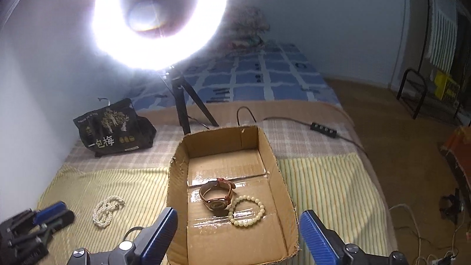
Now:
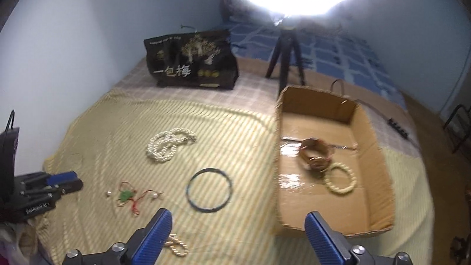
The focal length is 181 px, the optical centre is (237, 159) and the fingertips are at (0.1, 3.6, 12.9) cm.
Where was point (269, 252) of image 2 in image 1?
out of view
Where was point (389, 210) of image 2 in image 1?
[295, 233]
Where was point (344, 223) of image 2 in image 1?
[254, 254]
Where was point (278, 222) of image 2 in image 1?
out of view
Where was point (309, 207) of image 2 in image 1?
[215, 246]
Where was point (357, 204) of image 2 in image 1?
[268, 232]
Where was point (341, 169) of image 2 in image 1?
[248, 200]
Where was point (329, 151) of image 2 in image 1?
[229, 187]
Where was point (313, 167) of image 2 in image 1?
[214, 208]
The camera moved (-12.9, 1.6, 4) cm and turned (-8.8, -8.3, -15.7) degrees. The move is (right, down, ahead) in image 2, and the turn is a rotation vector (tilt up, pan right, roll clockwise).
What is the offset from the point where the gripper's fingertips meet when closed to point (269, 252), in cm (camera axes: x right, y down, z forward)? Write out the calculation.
In image 1: out of view, so can't triangulate
Depth ≈ 21.4 cm
Right of the camera ≈ 4.3 cm
Down from the camera ≈ 12.4 cm
Offset = (right, down, depth) - fingertips = (4.3, 12.4, 21.4) - (0.1, 3.6, 12.9) = (4.2, 8.8, 8.5) cm
Would the fingertips close on that exact spot? no
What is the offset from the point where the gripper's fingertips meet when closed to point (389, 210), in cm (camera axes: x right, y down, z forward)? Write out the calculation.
In image 1: (295, 233)
Lens distortion: too large to triangulate
Depth ≈ 17.7 cm
Right of the camera ≈ 21.0 cm
Down from the camera ≈ 7.0 cm
Offset = (right, down, depth) - fingertips = (21.0, 7.0, 17.7) - (0.1, 3.6, 12.9) = (20.9, 3.4, 4.8) cm
Would the fingertips close on that exact spot? no
